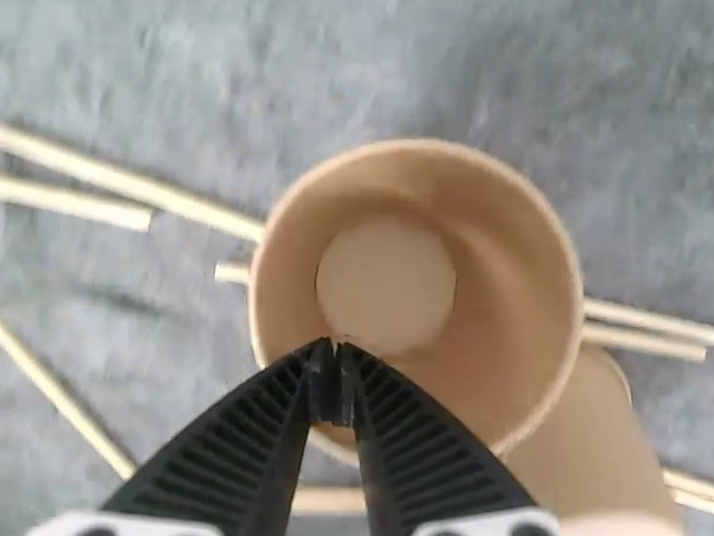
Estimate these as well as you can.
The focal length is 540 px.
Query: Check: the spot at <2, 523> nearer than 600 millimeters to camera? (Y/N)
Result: Y
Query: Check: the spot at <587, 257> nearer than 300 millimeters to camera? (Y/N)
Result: Y
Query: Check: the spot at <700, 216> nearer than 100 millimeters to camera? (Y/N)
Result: N
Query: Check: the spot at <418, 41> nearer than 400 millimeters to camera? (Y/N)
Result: Y
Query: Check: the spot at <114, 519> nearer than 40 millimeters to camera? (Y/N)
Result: N
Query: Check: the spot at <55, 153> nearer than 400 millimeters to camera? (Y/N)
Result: Y
